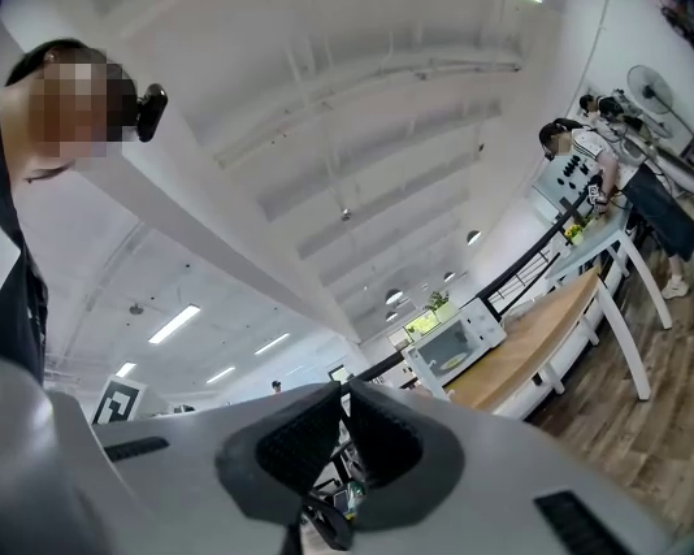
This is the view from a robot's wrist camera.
Any distant microwave in view? Reply YES or NO.
=> YES
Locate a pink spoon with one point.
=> No pink spoon visible
